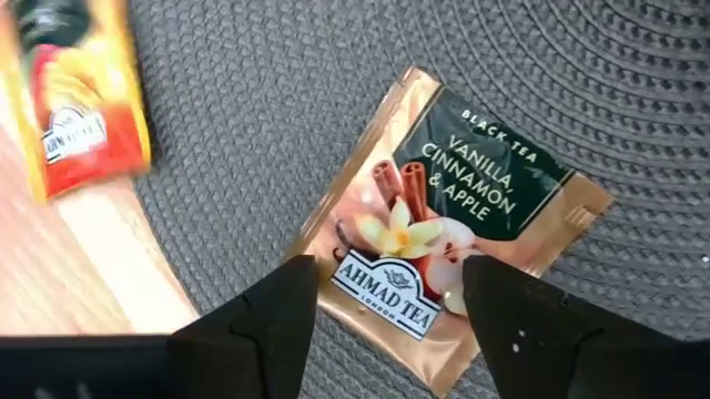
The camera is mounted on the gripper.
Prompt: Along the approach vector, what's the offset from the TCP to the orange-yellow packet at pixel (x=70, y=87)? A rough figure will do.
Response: 4 cm

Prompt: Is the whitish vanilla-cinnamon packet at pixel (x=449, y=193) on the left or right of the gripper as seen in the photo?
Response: right

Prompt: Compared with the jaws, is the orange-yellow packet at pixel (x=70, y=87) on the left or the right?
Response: left

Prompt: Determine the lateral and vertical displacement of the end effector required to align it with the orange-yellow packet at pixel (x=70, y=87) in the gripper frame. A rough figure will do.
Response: 12 cm left and 5 cm up

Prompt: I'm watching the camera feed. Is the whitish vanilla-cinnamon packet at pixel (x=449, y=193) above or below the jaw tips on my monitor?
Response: above

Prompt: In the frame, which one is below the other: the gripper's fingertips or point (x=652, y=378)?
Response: point (x=652, y=378)

